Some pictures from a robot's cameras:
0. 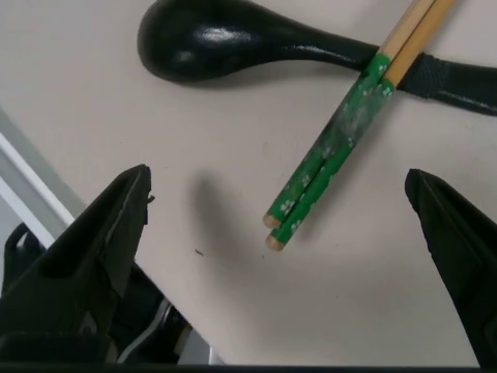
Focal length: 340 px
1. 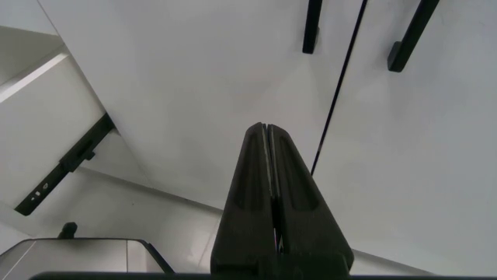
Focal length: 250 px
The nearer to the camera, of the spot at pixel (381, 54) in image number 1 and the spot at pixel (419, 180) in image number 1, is the spot at pixel (381, 54) in image number 1.
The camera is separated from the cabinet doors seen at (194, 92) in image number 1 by 35.4 centimetres.
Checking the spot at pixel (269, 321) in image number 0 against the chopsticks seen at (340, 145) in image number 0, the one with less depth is the chopsticks seen at (340, 145) in image number 0.
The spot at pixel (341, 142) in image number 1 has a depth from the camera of 32.1 centimetres.
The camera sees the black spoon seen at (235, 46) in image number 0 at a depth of 14.8 centimetres.
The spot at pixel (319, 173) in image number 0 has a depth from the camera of 13.7 centimetres.
